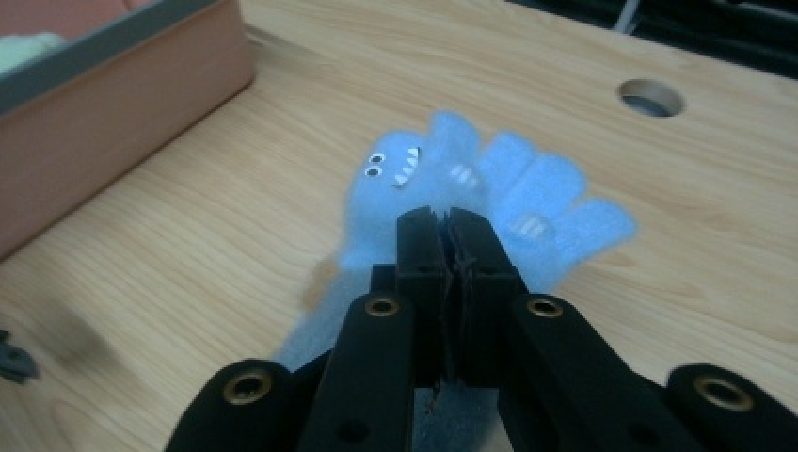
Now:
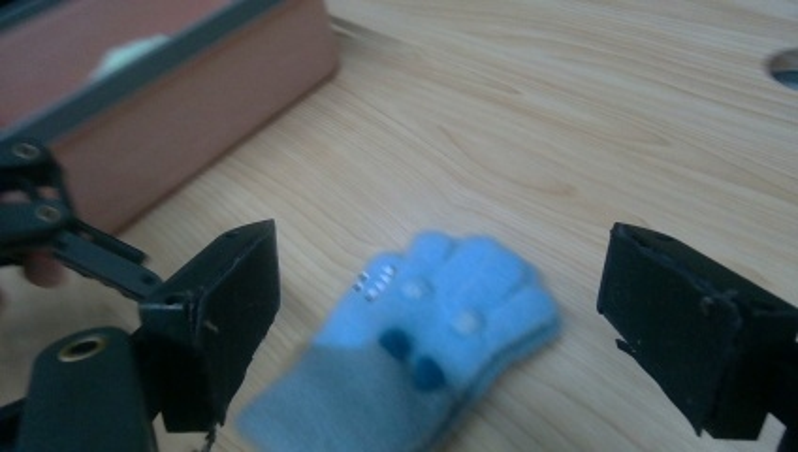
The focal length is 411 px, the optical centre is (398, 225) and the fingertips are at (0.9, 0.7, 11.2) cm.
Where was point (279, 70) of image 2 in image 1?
[196, 79]
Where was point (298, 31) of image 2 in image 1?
[216, 40]
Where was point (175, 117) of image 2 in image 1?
[82, 127]
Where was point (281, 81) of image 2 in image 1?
[197, 90]
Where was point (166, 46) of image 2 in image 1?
[65, 47]
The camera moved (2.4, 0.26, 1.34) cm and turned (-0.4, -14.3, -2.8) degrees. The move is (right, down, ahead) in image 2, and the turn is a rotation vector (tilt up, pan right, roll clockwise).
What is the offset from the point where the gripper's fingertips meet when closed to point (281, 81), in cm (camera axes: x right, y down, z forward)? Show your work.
Match in image 1: (197, 90)
Lens distortion: small
With the camera's turn undone = (197, 90) rotated by (0.4, 14.3, 2.8) degrees = (318, 91)
Shift in x = 318 - 281 = 37 px
Pixels from centre = 318 - 398 = -80 px
Depth = (focal length * move right - pixels from centre * move ahead) / shift = (411 * 2.4 - (-80) * 1.34) / 37 = (986.4 - (-107.2)) / 37 = 1093.6 / 37 = 29.6 cm
Right of the camera = (x - centre x) * depth / focal length = (281 - 398) * 29.6 / 411 = -8.4 cm
Down from the camera = (y - centre y) * depth / focal length = (81 - 225) * 29.6 / 411 = -10.4 cm
From the fingertips = (right, down, depth) - fingertips = (-8.4, -10.4, 29.6) - (0.9, 0.7, 11.2) = (-9.3, -11.1, 18.4) cm
Would the fingertips close on that exact spot? no
